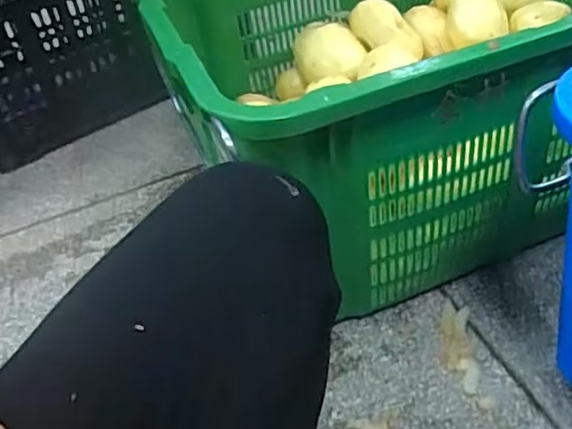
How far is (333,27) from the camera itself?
2.891 feet

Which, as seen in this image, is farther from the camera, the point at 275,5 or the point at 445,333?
the point at 275,5

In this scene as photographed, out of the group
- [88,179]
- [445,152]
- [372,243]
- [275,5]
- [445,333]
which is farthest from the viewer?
[88,179]

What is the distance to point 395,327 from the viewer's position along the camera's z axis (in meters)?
0.779

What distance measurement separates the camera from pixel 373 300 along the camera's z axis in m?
0.763

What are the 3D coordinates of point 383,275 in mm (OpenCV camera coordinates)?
(113, 70, 731)

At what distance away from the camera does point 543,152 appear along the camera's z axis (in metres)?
0.668

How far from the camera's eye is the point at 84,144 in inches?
44.74

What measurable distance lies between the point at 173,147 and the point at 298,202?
0.700 metres

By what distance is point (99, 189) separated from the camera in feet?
3.432

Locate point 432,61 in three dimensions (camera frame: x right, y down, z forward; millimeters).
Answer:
(128, -133, 532)

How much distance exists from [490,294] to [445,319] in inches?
2.84

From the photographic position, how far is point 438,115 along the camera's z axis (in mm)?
580

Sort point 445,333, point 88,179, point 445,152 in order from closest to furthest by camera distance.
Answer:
point 445,152 < point 445,333 < point 88,179

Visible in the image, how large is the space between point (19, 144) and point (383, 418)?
80.9 cm

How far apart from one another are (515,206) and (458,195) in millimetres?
95

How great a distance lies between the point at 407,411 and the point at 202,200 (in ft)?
1.335

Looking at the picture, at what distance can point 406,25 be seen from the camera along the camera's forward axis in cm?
86.7

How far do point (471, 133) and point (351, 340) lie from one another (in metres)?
0.303

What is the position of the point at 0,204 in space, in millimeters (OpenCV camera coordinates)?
(-455, -18, 1033)

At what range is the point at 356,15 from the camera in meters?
0.893

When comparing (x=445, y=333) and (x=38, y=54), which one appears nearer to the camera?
(x=445, y=333)

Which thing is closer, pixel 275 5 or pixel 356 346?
pixel 356 346
